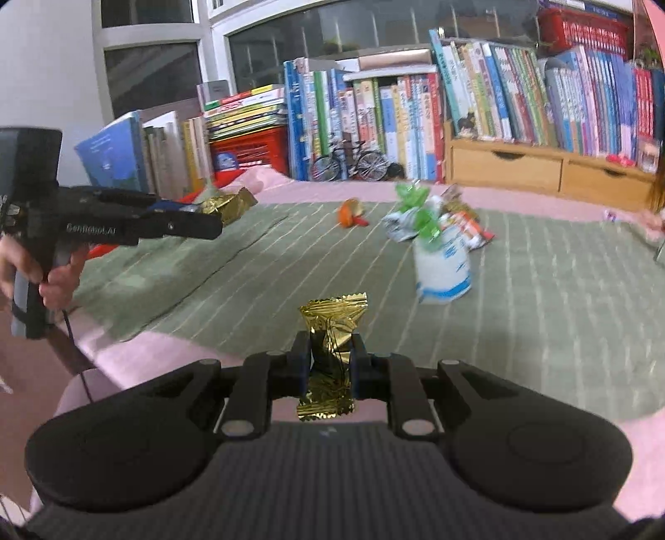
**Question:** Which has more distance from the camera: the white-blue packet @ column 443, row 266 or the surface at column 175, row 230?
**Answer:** The white-blue packet @ column 443, row 266

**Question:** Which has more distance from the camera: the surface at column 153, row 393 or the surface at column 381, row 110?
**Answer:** The surface at column 381, row 110

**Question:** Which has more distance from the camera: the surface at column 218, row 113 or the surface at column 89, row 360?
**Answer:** The surface at column 218, row 113

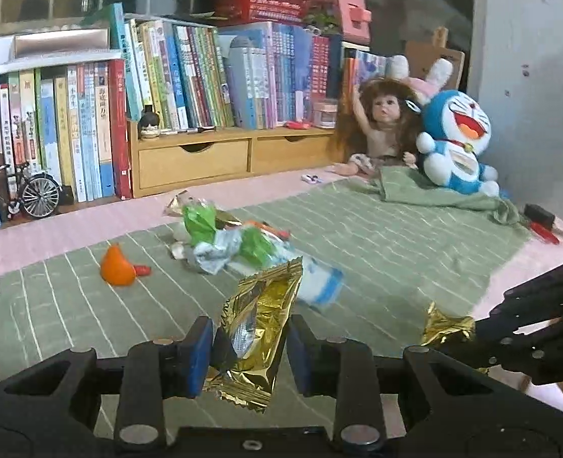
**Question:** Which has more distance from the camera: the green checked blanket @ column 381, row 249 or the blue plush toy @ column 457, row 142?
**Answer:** The blue plush toy

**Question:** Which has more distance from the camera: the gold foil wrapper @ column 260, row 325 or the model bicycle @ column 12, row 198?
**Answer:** The model bicycle

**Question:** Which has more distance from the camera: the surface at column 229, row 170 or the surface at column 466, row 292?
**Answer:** The surface at column 229, row 170

